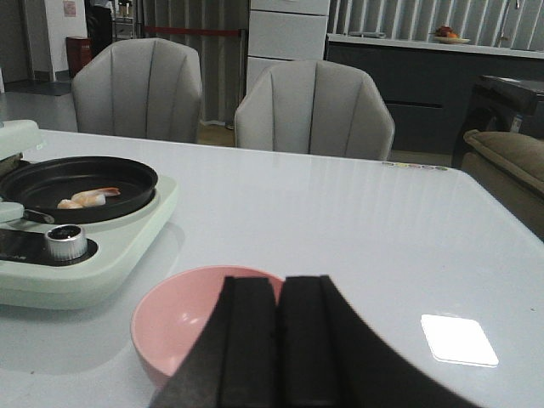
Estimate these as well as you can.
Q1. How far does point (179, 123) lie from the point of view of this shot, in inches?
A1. 61.5in

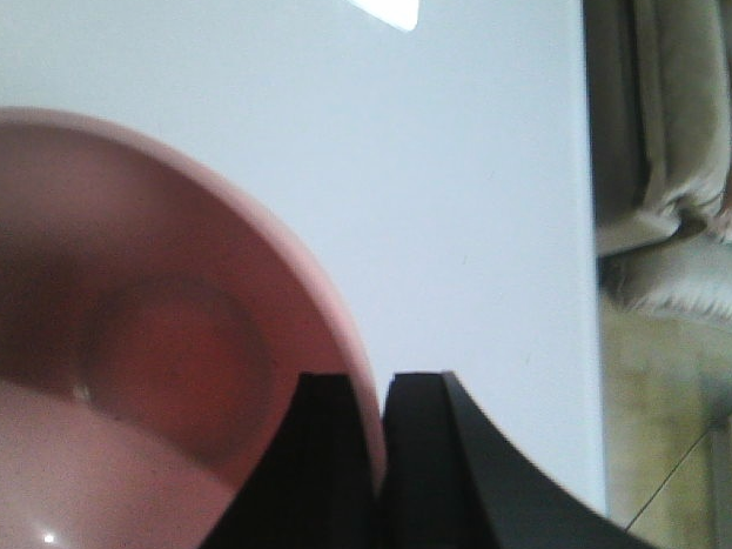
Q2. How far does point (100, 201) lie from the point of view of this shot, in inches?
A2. 5.7in

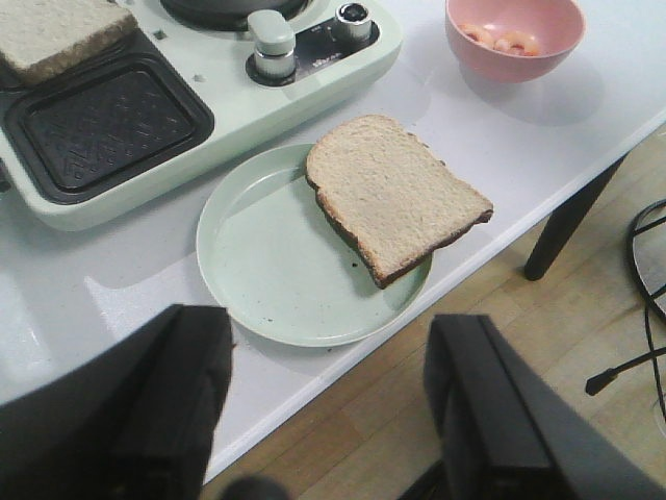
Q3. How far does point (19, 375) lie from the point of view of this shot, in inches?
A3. 14.0in

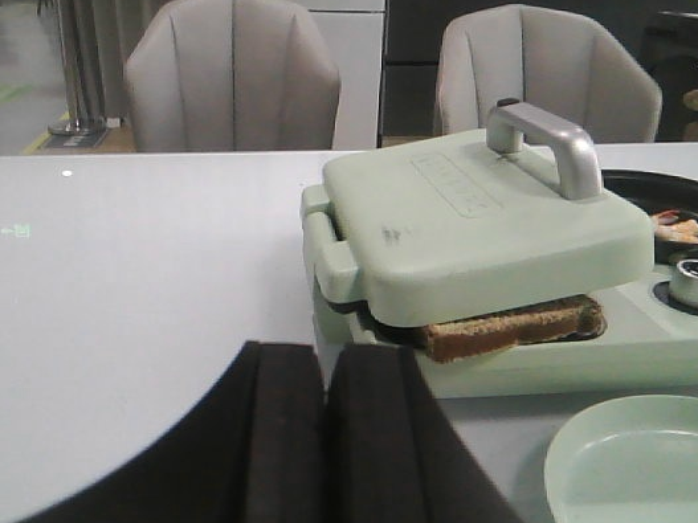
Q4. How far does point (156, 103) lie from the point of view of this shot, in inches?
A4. 58.4in

